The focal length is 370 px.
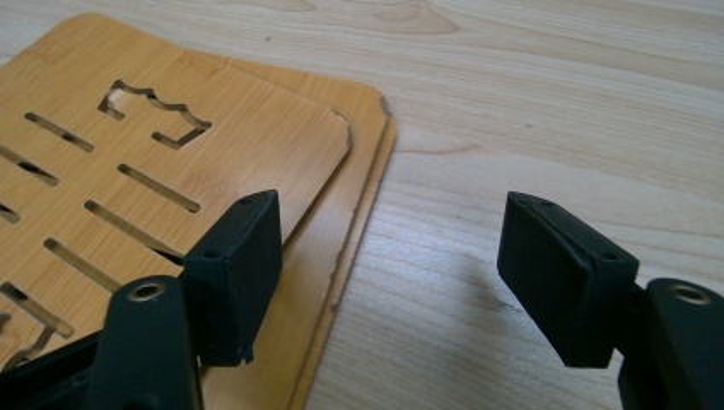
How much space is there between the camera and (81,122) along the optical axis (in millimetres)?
137

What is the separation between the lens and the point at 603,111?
0.466ft

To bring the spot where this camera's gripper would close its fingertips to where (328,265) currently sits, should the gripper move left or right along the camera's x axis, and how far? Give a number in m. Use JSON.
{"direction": "left", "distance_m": 0.019}

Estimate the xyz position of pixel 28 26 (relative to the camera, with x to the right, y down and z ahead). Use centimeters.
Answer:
(-15.8, -8.4, 17.5)

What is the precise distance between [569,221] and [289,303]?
75 mm

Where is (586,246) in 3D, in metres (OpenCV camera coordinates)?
(0.042, 0.008, 0.068)

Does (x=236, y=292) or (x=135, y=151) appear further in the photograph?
(x=135, y=151)

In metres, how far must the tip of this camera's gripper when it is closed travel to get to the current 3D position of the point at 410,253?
0.01

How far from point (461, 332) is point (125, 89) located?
153mm

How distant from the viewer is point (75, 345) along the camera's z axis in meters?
0.06

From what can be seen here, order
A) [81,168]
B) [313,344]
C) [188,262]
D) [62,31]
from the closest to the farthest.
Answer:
1. [188,262]
2. [313,344]
3. [81,168]
4. [62,31]

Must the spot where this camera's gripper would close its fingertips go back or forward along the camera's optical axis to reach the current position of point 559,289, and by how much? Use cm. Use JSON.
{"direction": "back", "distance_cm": 4.0}

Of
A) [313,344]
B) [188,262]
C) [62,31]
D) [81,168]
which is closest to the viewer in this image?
[188,262]

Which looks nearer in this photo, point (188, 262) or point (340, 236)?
point (188, 262)

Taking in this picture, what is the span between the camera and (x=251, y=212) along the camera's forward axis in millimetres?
81

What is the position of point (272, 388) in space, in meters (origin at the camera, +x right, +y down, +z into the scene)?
(-0.023, 0.048, 0.097)

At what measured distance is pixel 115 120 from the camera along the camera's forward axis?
137mm

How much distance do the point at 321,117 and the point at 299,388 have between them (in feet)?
0.29

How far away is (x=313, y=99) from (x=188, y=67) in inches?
2.14

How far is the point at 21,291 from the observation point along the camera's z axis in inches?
4.32

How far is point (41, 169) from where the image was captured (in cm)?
12.8

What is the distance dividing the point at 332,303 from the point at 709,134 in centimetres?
15.0

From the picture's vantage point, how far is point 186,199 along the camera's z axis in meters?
0.12

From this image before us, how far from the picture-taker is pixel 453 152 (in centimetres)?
13.5

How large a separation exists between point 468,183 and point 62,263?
13.1cm

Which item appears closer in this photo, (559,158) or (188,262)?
(188,262)

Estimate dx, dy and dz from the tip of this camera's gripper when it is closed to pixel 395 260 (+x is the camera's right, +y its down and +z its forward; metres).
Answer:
(0.002, 0.011, 0.005)
